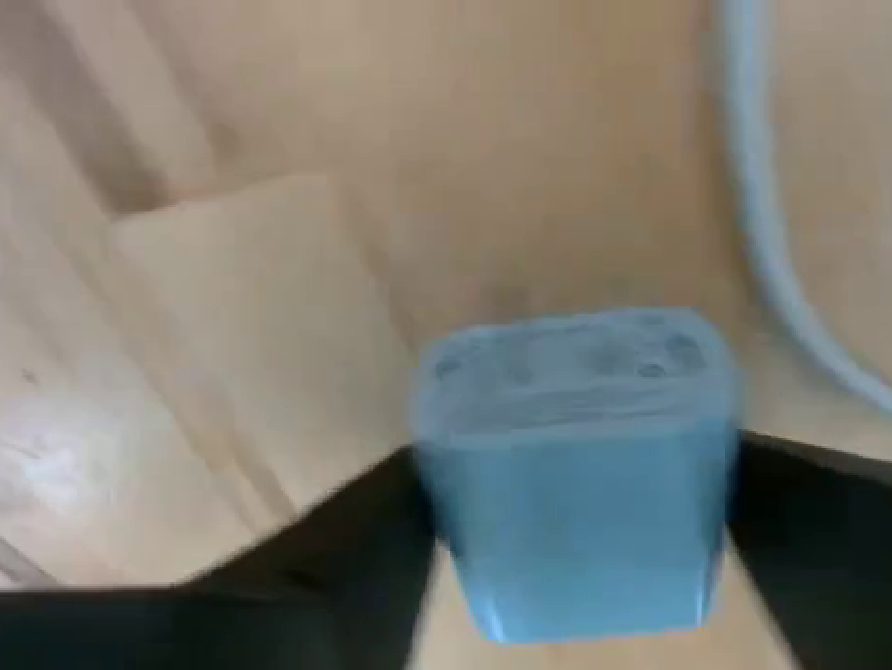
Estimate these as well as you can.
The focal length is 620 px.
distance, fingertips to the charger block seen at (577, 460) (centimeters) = 2.8
